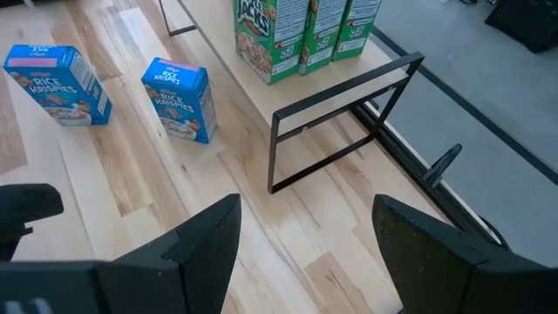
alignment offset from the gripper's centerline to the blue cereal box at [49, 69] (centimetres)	30.4 left, 3.7 up
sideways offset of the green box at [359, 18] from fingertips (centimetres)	7.3 right
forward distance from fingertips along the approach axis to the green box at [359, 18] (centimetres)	24.8
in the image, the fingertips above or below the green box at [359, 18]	below
